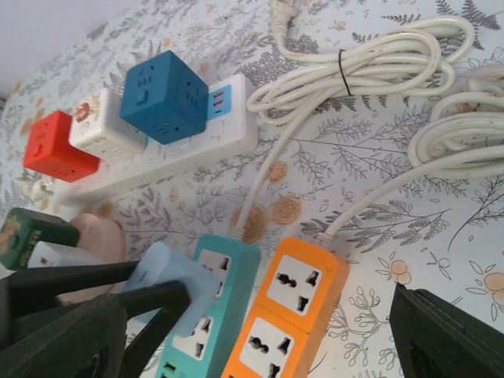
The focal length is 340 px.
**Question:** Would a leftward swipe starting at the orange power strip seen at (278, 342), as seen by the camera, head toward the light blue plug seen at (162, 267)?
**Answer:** yes

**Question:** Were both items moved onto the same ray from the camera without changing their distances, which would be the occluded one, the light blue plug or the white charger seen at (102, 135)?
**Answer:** the white charger

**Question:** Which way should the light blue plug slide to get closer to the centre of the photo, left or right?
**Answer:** right

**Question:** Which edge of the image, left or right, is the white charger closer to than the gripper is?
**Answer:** left

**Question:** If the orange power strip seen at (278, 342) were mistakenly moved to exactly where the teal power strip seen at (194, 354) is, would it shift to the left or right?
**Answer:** left

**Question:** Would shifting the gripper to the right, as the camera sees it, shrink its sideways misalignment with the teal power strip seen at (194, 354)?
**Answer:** no

